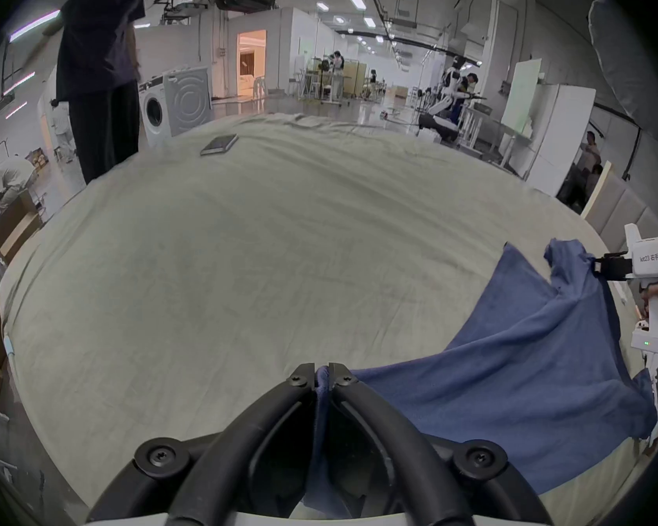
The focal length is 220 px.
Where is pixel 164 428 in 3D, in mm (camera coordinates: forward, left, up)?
(102, 119, -122)

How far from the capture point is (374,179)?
0.392 metres

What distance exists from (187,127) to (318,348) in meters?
2.544

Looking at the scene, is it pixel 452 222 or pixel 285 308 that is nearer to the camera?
pixel 285 308

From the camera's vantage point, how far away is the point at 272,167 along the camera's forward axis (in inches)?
15.46

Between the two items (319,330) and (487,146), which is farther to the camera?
(487,146)

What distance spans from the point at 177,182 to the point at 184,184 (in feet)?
0.092

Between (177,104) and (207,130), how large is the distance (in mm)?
1658

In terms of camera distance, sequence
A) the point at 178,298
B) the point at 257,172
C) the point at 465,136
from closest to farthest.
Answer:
the point at 178,298, the point at 257,172, the point at 465,136

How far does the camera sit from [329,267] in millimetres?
230

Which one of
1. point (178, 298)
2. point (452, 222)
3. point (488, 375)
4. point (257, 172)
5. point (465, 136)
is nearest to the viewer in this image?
point (488, 375)

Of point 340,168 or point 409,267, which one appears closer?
point 409,267

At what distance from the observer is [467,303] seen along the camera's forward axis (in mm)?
215

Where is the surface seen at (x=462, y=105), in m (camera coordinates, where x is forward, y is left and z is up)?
(2.692, -2.264, 2.643)

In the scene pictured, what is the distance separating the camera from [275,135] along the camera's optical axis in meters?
0.558

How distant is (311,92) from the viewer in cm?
492.9

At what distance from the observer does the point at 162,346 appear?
5.78 inches

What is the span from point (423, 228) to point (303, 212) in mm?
169

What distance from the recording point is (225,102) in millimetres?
4415

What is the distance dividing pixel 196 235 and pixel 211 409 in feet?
0.671

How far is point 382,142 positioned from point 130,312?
702 millimetres

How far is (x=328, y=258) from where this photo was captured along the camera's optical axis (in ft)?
0.781

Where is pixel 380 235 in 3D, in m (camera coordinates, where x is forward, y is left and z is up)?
(0.276, -0.064, 0.035)
